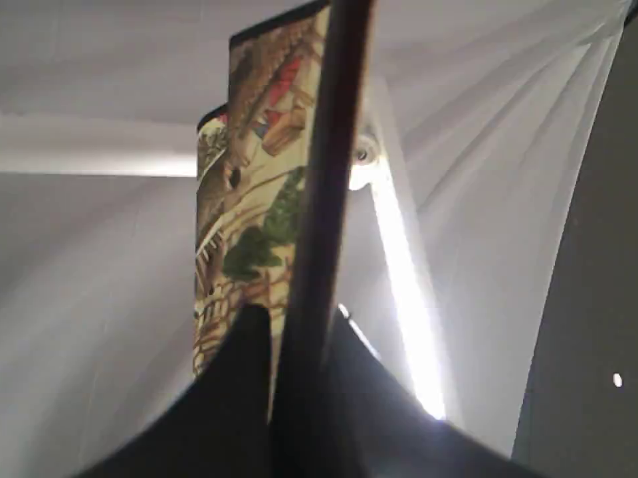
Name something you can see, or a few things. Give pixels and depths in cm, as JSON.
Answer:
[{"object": "fan", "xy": [251, 198], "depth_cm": 15.2}]

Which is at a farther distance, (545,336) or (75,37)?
(545,336)

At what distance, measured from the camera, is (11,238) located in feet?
3.594

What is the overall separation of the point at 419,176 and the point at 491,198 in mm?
175

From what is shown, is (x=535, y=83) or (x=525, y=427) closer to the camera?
(x=535, y=83)

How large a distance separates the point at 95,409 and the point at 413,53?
977 mm

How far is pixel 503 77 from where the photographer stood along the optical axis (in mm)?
1231

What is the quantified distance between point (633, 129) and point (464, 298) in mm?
543

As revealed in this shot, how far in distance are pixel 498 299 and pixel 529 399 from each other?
0.314 metres

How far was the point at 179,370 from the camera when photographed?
4.176ft

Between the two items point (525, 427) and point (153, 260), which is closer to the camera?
point (153, 260)

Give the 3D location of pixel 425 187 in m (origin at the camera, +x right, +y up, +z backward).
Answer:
(0.227, 0.111, -1.295)

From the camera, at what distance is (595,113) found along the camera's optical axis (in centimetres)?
130.1

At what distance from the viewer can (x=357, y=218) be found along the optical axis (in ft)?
4.176

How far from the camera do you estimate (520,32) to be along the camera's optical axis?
3.946 ft

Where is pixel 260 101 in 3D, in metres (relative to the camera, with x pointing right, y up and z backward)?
(-0.015, 0.034, -0.147)

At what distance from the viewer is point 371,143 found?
31.2 cm

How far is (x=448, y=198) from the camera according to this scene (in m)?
1.313
